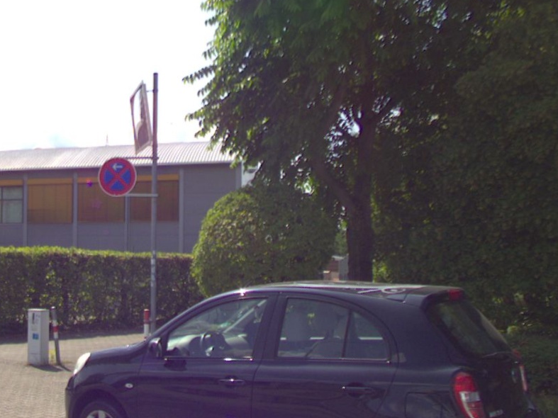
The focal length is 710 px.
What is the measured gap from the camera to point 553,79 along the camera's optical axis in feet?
36.0

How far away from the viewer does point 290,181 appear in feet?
39.1

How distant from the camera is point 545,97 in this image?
10.1 m

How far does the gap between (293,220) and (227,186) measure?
24.5 m

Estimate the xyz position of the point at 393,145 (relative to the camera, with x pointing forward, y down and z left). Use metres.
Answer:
(12.71, -1.01, -1.82)

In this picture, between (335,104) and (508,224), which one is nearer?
(508,224)

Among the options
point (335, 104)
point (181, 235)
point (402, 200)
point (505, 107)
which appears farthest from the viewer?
point (181, 235)

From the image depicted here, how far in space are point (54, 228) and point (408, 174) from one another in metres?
26.0

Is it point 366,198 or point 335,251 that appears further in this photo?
point 366,198

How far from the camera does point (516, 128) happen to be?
973 cm

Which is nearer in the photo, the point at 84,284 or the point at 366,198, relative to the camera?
the point at 366,198

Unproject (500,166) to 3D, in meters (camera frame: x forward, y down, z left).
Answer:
(10.28, -0.52, -2.79)

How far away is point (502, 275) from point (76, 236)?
27808mm

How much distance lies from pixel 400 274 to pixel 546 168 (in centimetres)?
347

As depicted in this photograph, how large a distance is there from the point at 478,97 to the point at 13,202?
95.9 feet

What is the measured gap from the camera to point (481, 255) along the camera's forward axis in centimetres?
1056

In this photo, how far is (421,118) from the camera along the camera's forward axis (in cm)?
1488

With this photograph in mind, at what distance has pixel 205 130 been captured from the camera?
11.8 m

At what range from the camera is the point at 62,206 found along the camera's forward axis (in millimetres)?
34856

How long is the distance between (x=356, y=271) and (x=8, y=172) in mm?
27701

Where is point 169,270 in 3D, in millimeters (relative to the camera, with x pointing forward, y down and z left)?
(23021, 1952, 3576)

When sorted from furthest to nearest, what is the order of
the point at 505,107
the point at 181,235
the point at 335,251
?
1. the point at 181,235
2. the point at 335,251
3. the point at 505,107

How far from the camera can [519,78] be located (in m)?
9.35
